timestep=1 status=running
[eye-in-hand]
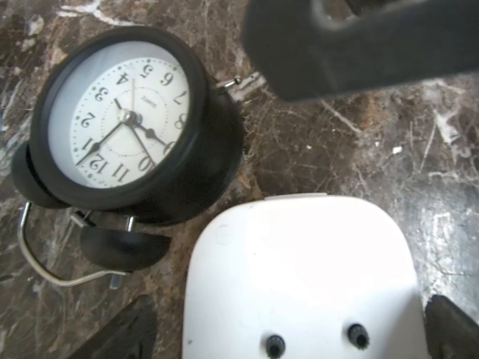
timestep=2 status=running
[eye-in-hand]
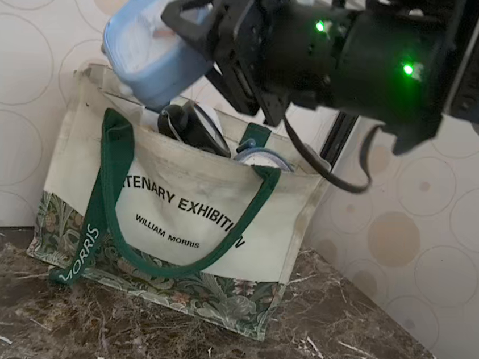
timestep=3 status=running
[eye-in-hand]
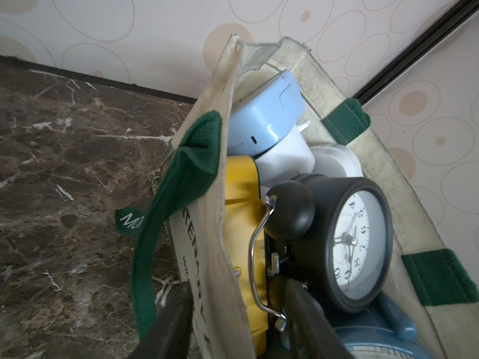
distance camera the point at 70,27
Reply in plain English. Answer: The point at 70,27 has a depth from the camera of 0.305 m.
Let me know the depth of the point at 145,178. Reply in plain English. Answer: The distance from the camera to the point at 145,178 is 0.306 m.
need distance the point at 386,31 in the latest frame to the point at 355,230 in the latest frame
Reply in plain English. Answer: Going straight from the point at 386,31 in the latest frame to the point at 355,230 in the latest frame covers 0.524 m.
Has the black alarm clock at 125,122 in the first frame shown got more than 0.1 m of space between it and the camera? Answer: yes
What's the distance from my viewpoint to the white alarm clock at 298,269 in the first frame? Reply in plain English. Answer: The z-distance from the camera to the white alarm clock at 298,269 in the first frame is 0.102 m.
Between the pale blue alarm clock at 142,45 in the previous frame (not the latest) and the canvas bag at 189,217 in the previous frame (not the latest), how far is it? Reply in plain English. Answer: The canvas bag at 189,217 in the previous frame (not the latest) and the pale blue alarm clock at 142,45 in the previous frame (not the latest) sit about 0.179 m from each other.
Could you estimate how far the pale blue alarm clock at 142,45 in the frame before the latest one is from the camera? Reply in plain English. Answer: Looking through the camera, the pale blue alarm clock at 142,45 in the frame before the latest one is about 0.295 m away.
